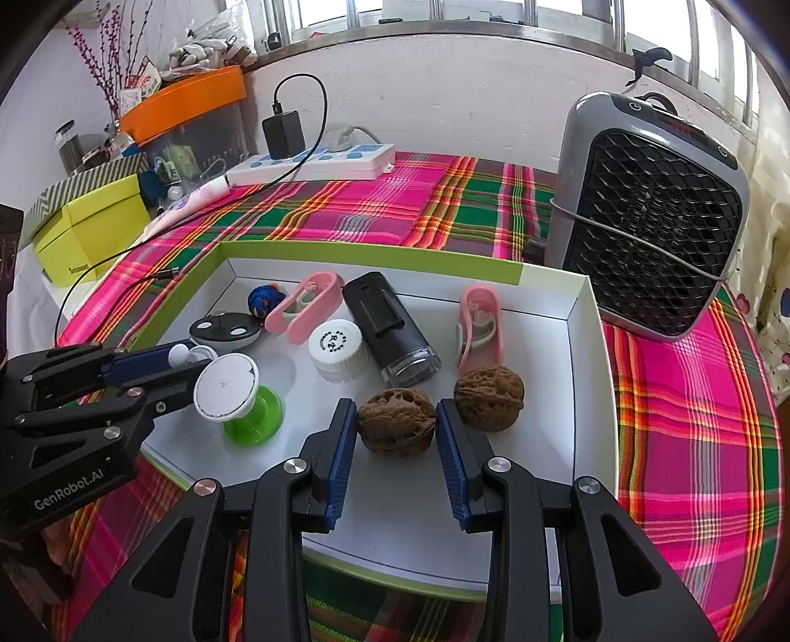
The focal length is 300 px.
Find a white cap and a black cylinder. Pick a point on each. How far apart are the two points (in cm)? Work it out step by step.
White cap: at (335, 348), depth ≈ 13.8 cm
Black cylinder: at (390, 328), depth ≈ 13.9 cm
Offset across the image ≈ 2.7 cm
Depth offset = 13.9 - 13.8 = 0.1 cm
Straight-line distance = √(offset across the image² + depth offset²) = √(2.7² + 0.1²) = 2.7 cm
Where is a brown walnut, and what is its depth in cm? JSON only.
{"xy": [395, 427], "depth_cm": 10.6}
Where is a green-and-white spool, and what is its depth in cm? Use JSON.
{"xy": [237, 395], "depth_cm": 11.0}
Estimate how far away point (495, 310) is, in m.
0.146
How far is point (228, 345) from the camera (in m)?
0.148
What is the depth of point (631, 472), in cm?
9.9
